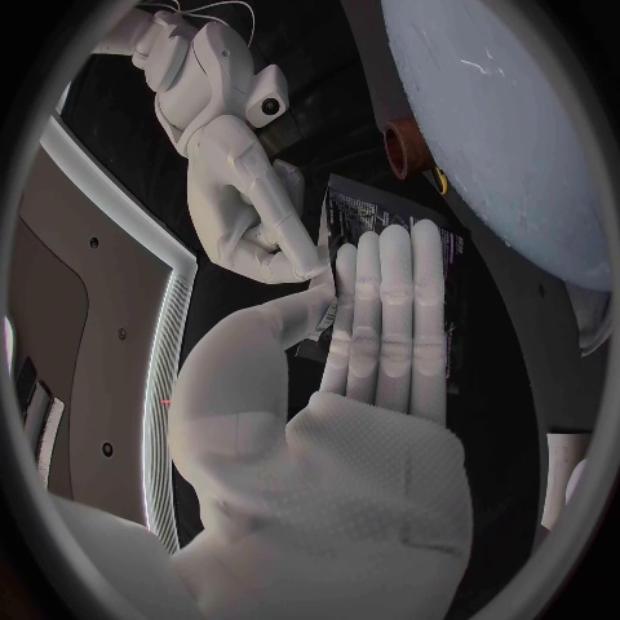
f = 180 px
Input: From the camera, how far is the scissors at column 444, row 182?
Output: 25.1 cm
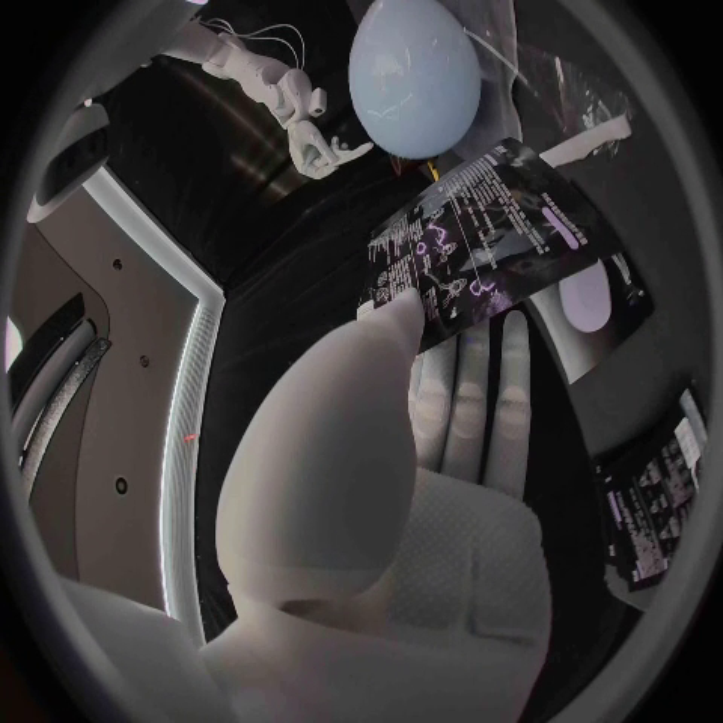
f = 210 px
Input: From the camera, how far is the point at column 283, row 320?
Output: 105.0 cm
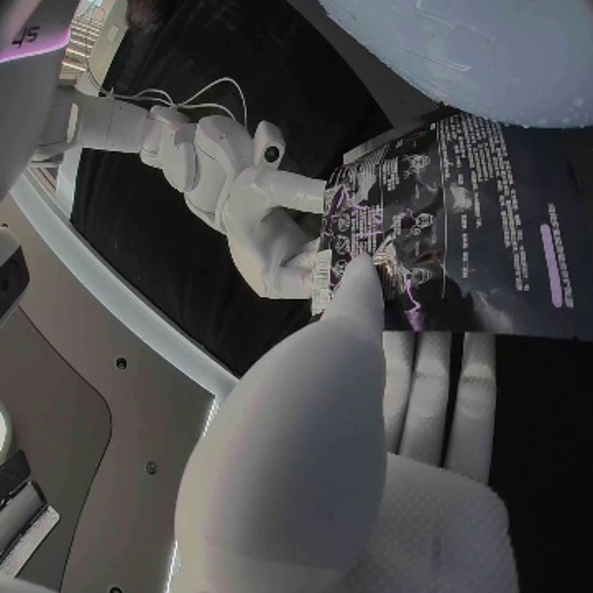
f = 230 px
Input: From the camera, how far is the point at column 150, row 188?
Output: 111.8 cm
